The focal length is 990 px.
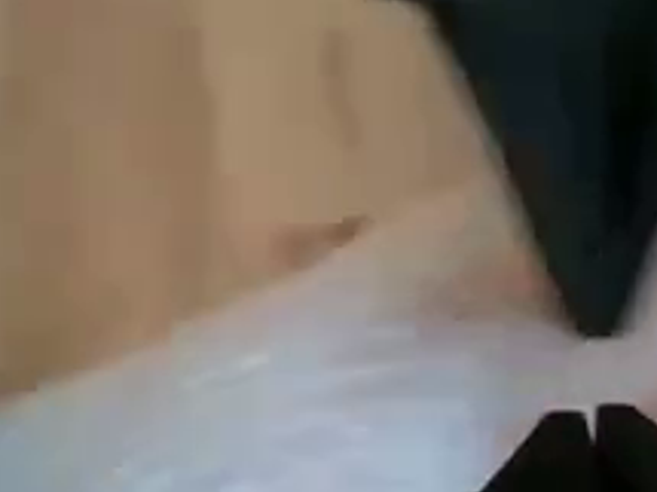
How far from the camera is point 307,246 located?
321 mm

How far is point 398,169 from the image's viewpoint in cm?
32.1

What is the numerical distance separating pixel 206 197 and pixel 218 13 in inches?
2.37

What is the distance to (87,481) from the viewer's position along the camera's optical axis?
1.019 ft

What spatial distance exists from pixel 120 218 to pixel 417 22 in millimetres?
113

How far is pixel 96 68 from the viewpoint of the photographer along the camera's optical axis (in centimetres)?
33.8

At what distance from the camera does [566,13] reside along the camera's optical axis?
0.551ft

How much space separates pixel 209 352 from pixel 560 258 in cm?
15.7

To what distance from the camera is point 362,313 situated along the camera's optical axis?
1.034 feet

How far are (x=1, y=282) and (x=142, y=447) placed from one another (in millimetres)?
69

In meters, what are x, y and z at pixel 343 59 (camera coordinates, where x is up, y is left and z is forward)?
(0.060, -0.006, 0.328)

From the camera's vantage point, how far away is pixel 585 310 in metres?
0.189

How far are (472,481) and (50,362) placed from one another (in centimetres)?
13.5

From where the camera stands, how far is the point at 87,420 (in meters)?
0.317

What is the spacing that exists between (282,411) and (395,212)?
0.071 metres

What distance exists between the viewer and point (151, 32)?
0.338 m

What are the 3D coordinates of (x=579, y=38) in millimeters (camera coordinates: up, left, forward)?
(36, -44, 170)

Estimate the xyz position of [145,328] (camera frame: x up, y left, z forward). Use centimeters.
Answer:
(-2.6, 5.5, 32.3)
